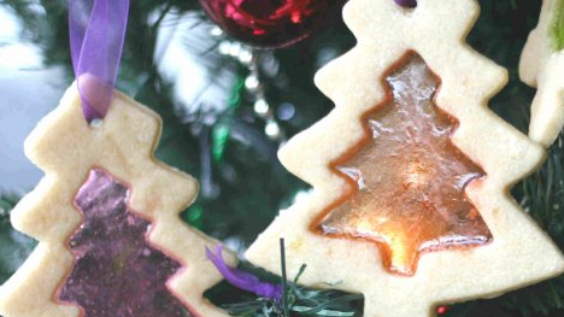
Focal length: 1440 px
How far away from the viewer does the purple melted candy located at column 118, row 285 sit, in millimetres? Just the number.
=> 367
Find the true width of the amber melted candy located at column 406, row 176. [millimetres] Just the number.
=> 37
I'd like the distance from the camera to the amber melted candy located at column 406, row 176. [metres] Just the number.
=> 0.360
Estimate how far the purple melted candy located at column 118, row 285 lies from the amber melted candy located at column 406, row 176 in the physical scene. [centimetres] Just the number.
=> 7.8
